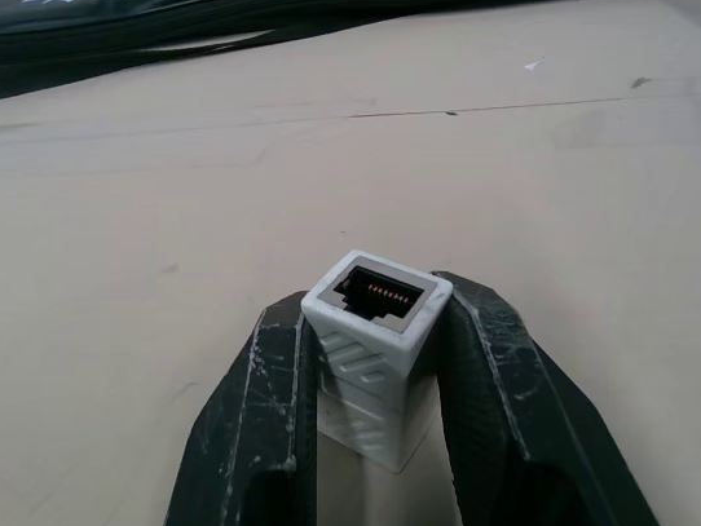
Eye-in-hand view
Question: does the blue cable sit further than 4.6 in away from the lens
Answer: No blue cable visible

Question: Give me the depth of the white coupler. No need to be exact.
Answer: 3 in

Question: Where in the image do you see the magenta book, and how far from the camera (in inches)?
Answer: No magenta book in view

